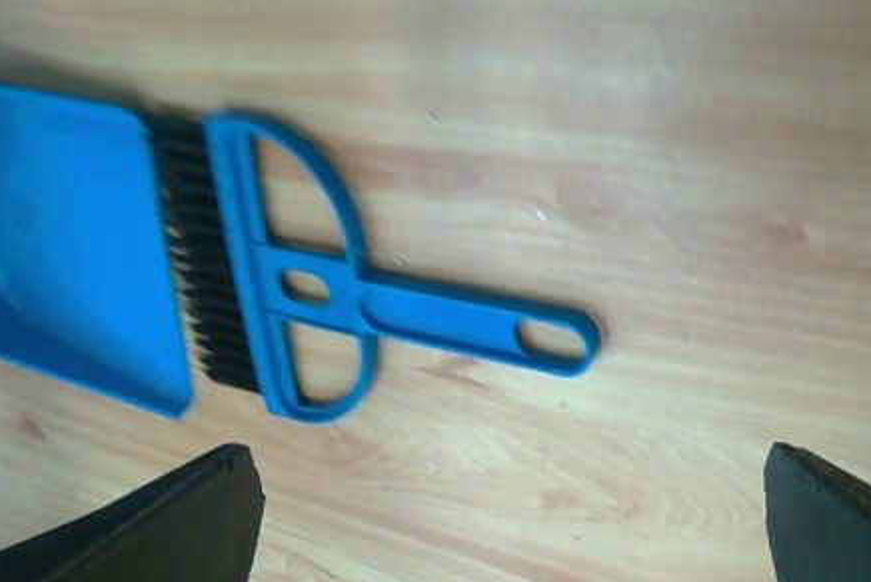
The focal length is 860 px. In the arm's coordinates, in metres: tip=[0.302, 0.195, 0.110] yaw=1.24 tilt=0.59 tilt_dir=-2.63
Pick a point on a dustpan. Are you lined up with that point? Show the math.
Dustpan: pixel (18, 189)
Where the gripper would land: (651, 274)
Offset right in the picture ~ -0.251 m
Offset up in the picture ~ -0.009 m (measured in the arm's xy plane; from this camera angle, the point appears above the landing spot)
Picture right, in the arm's axes = (cos(yaw), sin(yaw)) = (cos(1.24), sin(1.24)) = (0.325, 0.946)
Picture up, in the arm's axes = (-sin(yaw), cos(yaw)) = (-0.946, 0.325)
Move = offset right * picture right + offset up * picture up = -0.251 * (0.325, 0.946) + (-0.009) * (-0.946, 0.325) = (-0.073, -0.240) m
Goal = tip + move = (0.302, 0.195) + (-0.073, -0.240) = (0.229, -0.045) m
Length of the move = sqrt((-0.073)**2 + (-0.240)**2) = 0.251 m
Lined up (within 0.02 m)? 0.251 >= 0.02, so no
